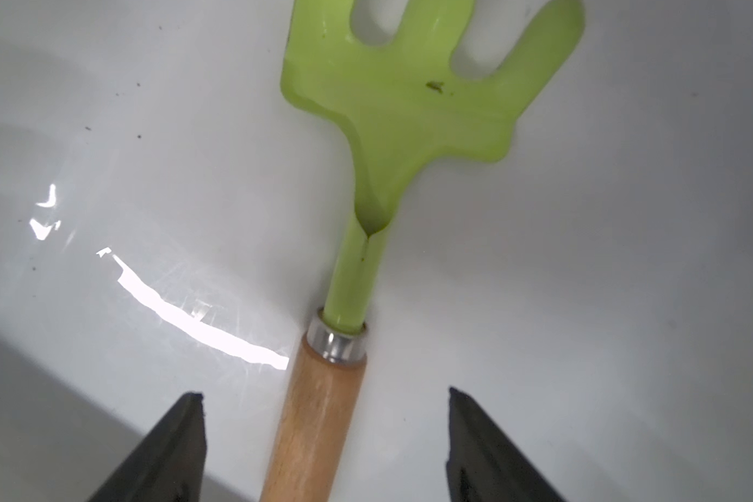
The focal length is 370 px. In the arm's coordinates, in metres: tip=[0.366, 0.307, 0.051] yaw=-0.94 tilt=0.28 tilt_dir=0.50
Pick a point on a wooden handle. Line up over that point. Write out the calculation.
Wooden handle: at (324, 383)
Where the gripper would land: (321, 357)
Error right in the picture ≈ 0.001 m
Error up in the picture ≈ -0.007 m
Picture right, in the arm's axes = (cos(yaw), sin(yaw)) = (cos(-0.94), sin(-0.94)) = (0.590, -0.808)
Picture up, in the arm's axes = (-sin(yaw), cos(yaw)) = (0.808, 0.590)
Move = error right × picture right + error up × picture up = 0.001 × (0.590, -0.808) + (-0.007) × (0.808, 0.590) = (-0.005, -0.005) m
New position = tip + move = (0.366, 0.307) + (-0.005, -0.005) = (0.361, 0.302) m
Distance to move = √((-0.005)² + (-0.005)²) = 0.007 m
Lined up before the move (within 0.02 m)? 0.007 < 0.02, so yes
